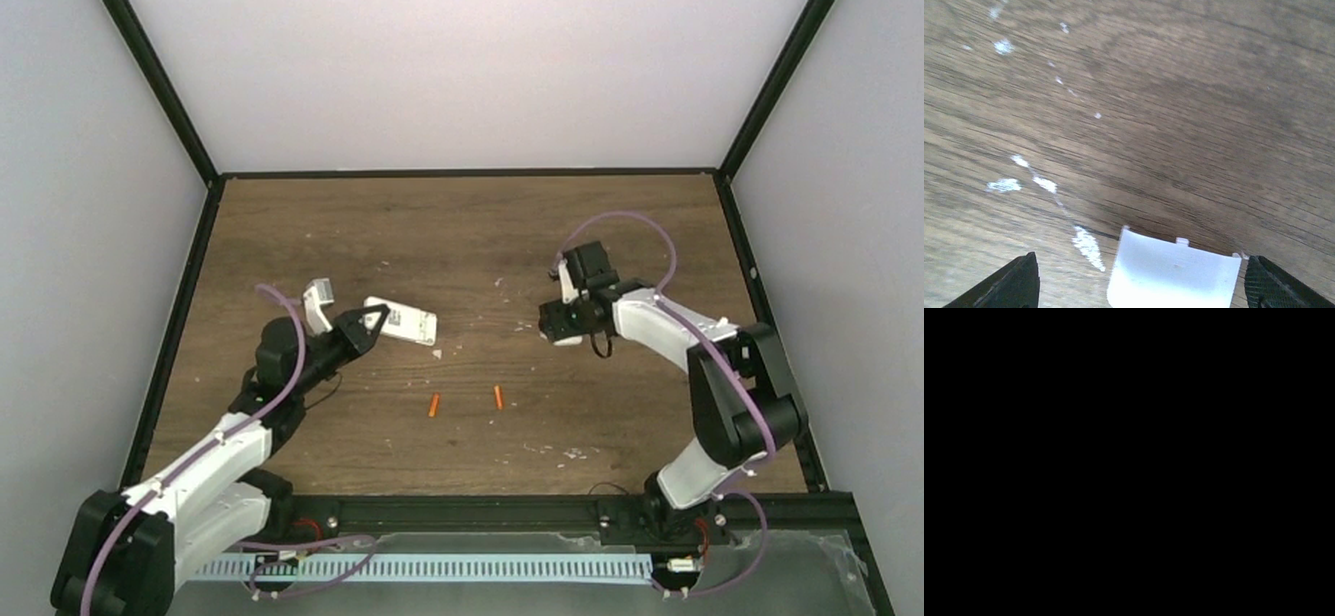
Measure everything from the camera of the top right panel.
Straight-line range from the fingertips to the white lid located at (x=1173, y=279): 3.1 centimetres.
